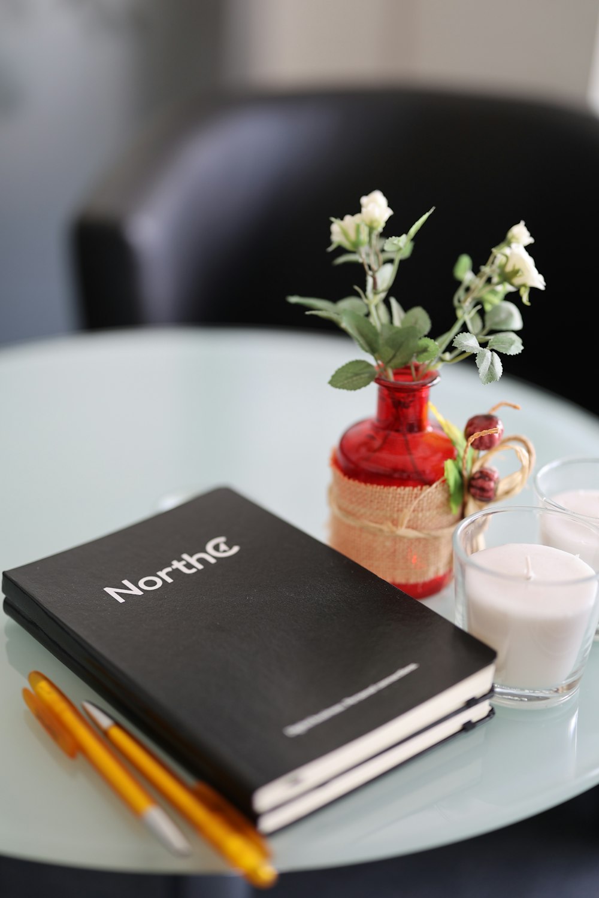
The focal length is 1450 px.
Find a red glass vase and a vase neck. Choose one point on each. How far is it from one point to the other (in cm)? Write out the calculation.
Red glass vase: at (396, 488), depth ≈ 76.9 cm
Vase neck: at (403, 402), depth ≈ 77.5 cm
Offset across the image ≈ 4.7 cm
Depth offset = 77.5 - 76.9 = 0.6 cm
Distance = √(offset across the image² + depth offset²) = √(4.7² + 0.6²) = 4.7 cm
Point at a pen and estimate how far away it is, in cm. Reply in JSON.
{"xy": [195, 804], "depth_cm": 63.7}
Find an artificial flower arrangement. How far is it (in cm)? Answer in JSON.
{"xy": [412, 370], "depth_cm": 76.6}
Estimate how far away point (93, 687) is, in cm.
70.9
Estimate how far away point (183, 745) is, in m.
0.652
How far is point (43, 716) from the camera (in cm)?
70.3
